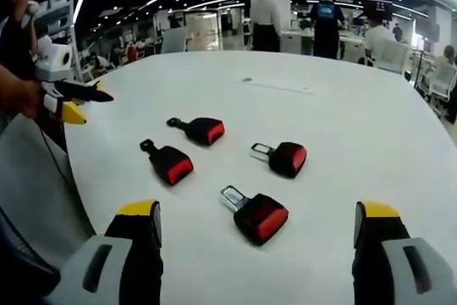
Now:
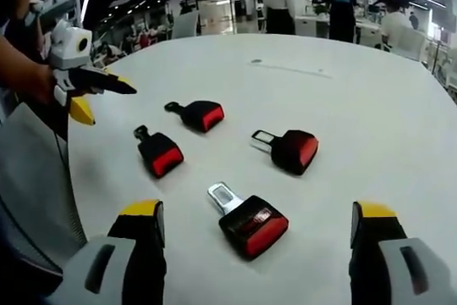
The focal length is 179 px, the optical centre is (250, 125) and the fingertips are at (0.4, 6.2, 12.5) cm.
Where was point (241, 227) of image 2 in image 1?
[252, 218]
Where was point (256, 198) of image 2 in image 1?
[261, 195]
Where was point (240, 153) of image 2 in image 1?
[242, 162]
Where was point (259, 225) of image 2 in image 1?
[266, 215]
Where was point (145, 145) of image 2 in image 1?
[154, 157]
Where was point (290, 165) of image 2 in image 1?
[285, 171]
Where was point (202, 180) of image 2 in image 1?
[212, 185]
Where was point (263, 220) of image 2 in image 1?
[269, 211]
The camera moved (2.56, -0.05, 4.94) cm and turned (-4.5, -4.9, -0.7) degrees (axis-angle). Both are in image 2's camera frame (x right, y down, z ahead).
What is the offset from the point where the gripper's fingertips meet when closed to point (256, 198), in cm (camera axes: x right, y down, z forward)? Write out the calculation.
In image 1: (261, 195)
Lens distortion: too large to triangulate
Estimated depth ≈ 16.1 cm
Right of the camera ≈ 0.6 cm
Down from the camera ≈ 7.0 cm
Offset = (right, down, depth) - fingertips = (0.6, 7.0, 16.1) - (0.4, 6.2, 12.5) = (0.2, 0.8, 3.6) cm
Between the fingers? no
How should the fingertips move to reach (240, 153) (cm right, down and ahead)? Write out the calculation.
In image 1: (242, 162)
Lens distortion: small
Without the rotation = (242, 162) rotated by (4.5, 4.9, 0.7) degrees = (257, 148)
Disparity in x = 257 - 240 = 17 px
Pixels from centre = 257 - 250 = 7 px
Depth = (focal length · move right - pixels from centre · move ahead) / disparity = (179 · 2.56 - 7 · 4.94) / 17 = (458.24 - 34.58) / 17 = 423.66 / 17 = 24.9 cm
Right of the camera = (x - centre x) · depth / focal length = (240 - 250) · 24.9 / 179 = -1.4 cm
Down from the camera = (y - centre y) · depth / focal length = (153 - 125) · 24.9 / 179 = 3.9 cm
Offset = (right, down, depth) - fingertips = (-1.4, 3.9, 24.9) - (0.4, 6.2, 12.5) = (-1.8, -2.3, 12.4) cm
Between the fingers? no
